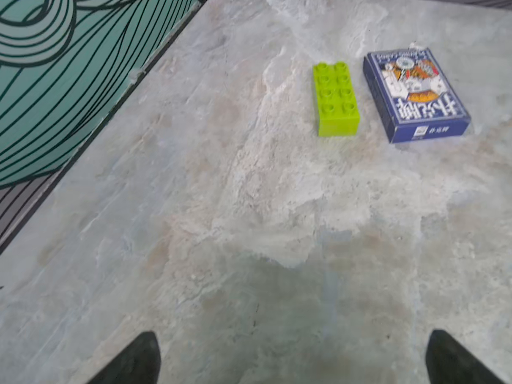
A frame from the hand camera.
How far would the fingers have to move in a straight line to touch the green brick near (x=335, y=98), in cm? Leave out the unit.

18.9

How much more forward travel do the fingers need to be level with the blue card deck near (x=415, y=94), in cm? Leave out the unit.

18.1

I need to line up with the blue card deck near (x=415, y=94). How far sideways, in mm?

right: 105

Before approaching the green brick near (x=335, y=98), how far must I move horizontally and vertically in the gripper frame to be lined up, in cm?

right: 3.8, up: 3.6

